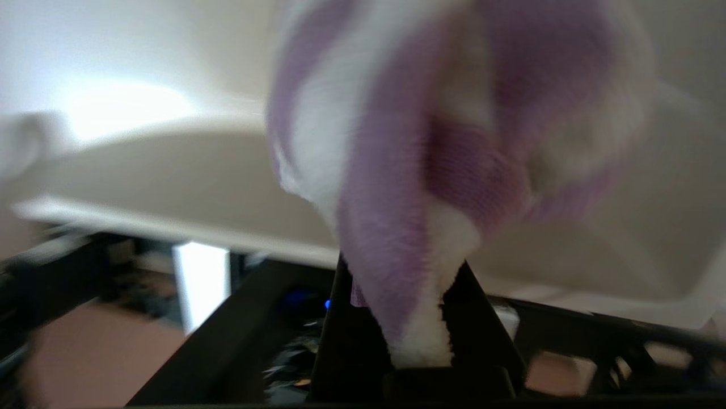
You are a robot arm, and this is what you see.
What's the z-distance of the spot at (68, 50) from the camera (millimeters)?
343 millimeters.
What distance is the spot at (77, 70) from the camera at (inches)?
13.8 inches.
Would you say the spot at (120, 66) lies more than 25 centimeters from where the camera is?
Yes.
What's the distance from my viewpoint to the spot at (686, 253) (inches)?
8.2 inches.
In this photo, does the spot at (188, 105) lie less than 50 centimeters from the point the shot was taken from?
Yes.
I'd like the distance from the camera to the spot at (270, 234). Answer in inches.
11.3 inches.
